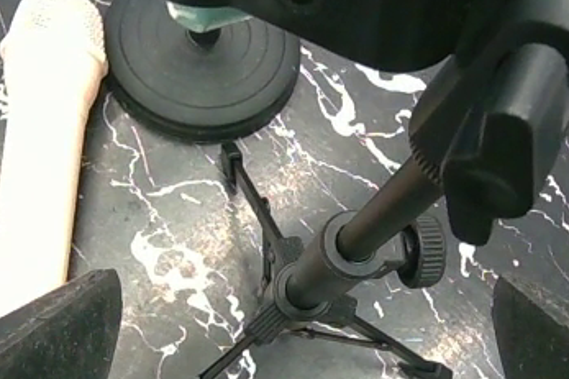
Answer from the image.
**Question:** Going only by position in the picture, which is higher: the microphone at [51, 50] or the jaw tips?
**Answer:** the microphone at [51, 50]

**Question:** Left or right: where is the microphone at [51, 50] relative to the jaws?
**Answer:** left

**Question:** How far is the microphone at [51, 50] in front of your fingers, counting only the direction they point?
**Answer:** 17.0 centimetres

